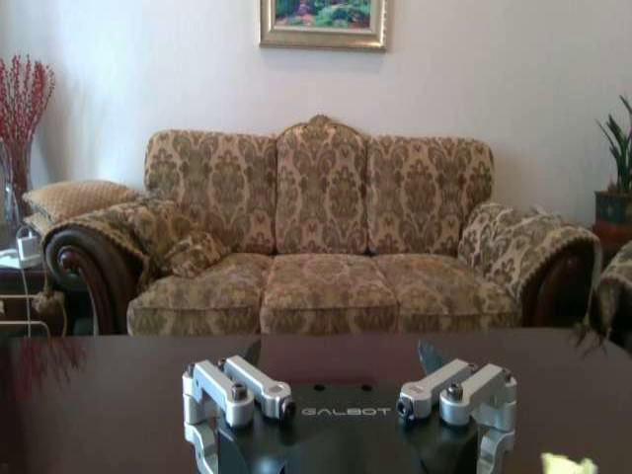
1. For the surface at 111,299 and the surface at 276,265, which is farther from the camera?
the surface at 276,265
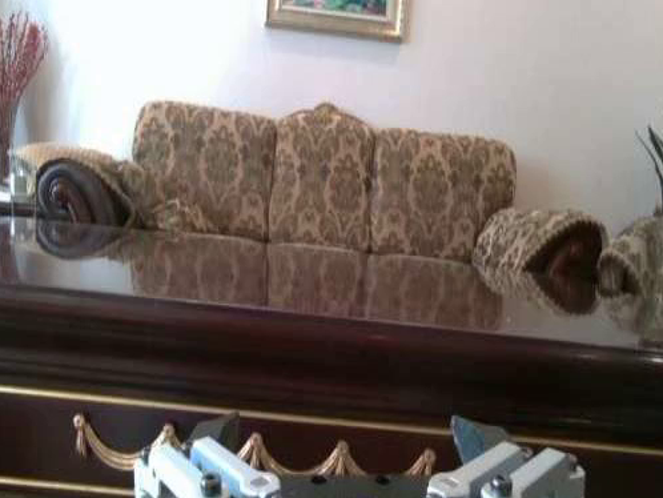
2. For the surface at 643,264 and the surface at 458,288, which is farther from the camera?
the surface at 643,264
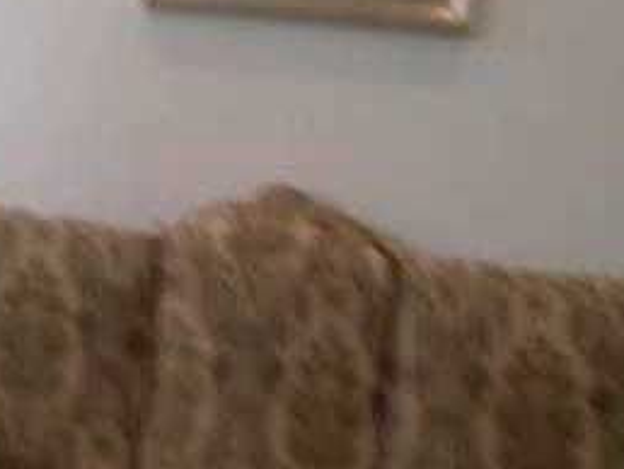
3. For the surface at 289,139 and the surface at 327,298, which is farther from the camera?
the surface at 289,139
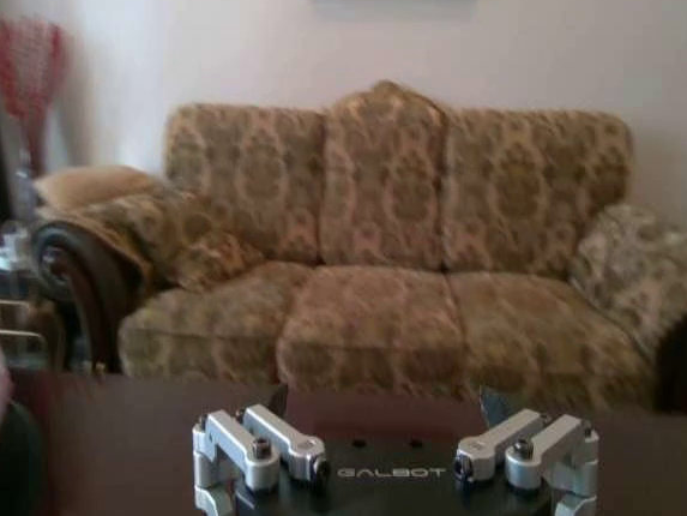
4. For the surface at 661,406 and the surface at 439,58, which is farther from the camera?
the surface at 439,58
